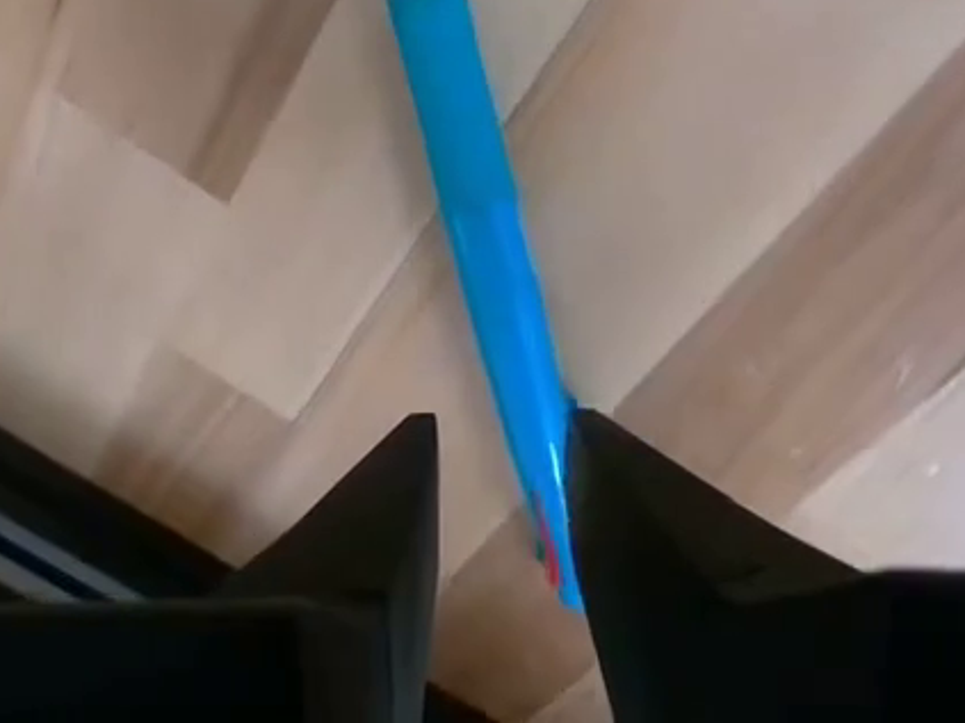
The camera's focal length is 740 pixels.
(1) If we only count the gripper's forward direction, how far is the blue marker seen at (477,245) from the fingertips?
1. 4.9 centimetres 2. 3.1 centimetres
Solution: 2
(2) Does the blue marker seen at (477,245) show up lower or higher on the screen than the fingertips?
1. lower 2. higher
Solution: 2
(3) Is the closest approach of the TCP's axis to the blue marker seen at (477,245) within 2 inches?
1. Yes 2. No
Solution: 1
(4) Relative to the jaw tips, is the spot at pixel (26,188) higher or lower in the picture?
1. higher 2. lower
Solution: 1
